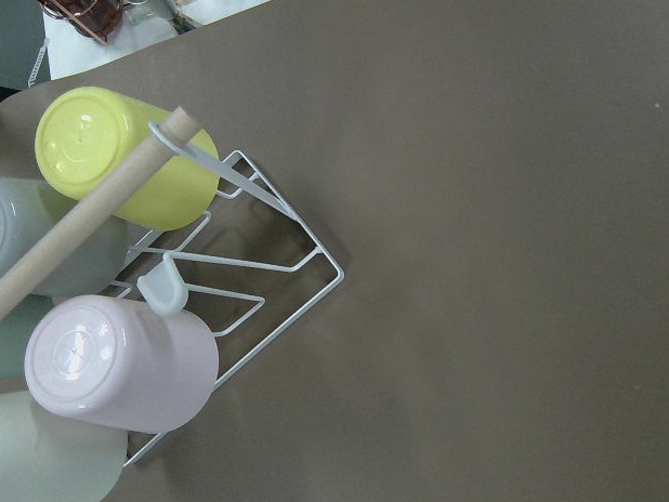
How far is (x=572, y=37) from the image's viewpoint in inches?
14.02

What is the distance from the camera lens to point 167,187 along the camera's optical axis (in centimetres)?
28.0

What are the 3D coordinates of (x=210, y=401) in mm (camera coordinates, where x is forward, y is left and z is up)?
(384, 95, -115)

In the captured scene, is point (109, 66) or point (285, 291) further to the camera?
point (109, 66)

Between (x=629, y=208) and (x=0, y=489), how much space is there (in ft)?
1.29

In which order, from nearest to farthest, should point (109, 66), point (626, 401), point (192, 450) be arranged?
point (626, 401) → point (192, 450) → point (109, 66)

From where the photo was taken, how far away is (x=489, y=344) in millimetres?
343

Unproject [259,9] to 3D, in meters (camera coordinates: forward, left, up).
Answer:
(0.418, 0.062, 0.200)

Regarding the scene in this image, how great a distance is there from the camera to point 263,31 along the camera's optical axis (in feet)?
1.36

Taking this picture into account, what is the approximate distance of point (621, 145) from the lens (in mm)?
339

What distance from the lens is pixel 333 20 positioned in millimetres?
401

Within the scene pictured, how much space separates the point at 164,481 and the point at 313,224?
0.23 m

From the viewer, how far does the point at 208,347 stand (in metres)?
0.29

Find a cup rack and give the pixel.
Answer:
(227, 260)

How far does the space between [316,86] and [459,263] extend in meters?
0.18

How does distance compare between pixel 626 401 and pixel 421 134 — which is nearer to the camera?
pixel 626 401

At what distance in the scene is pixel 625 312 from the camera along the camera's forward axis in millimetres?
326

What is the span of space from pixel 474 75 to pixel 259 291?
0.23 meters
